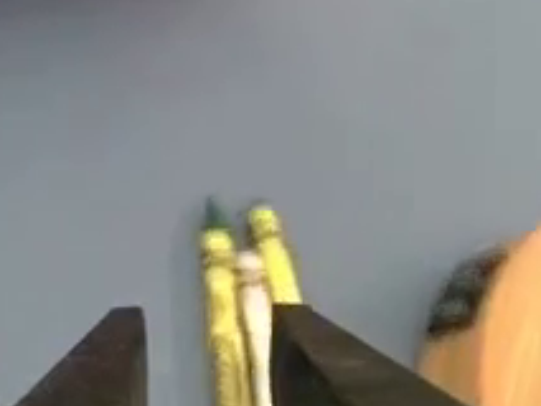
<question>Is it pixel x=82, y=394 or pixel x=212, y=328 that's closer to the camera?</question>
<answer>pixel x=82, y=394</answer>
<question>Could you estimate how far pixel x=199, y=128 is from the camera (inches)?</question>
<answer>10.3</answer>
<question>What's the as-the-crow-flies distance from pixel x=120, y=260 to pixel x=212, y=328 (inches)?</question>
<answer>1.3</answer>
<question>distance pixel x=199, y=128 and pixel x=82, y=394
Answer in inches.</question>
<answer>7.5</answer>
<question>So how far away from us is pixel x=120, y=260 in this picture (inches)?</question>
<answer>9.2</answer>
